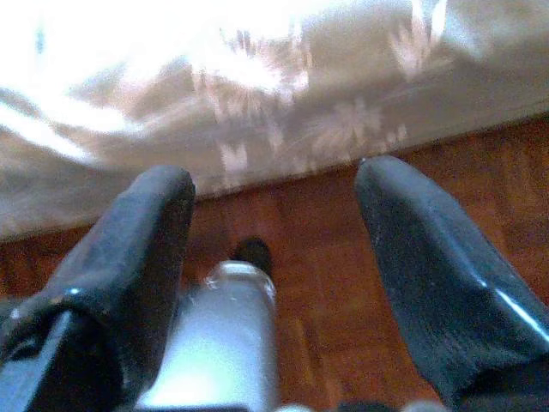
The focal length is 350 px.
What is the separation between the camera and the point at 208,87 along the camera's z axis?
25.3 cm

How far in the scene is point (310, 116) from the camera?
0.998ft

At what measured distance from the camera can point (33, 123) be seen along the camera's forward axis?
255 mm

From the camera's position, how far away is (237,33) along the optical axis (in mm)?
230

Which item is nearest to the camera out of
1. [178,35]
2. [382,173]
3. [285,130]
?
[382,173]

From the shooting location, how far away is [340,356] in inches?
25.60

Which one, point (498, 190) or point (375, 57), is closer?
point (375, 57)

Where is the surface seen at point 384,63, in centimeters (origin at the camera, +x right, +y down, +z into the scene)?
(8.9, -10.9, 26.3)

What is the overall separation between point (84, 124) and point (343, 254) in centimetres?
50.4

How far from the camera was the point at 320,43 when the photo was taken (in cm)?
24.1

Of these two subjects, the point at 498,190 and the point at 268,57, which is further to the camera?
the point at 498,190

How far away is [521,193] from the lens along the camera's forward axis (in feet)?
2.14

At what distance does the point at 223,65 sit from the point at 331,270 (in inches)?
19.26

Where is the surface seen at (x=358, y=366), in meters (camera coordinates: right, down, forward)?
(0.169, 0.310, 0.648)

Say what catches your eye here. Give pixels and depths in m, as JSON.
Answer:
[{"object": "wood floor", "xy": [344, 291], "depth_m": 0.649}]

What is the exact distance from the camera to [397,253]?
7.7 cm

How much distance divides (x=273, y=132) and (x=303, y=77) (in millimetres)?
65
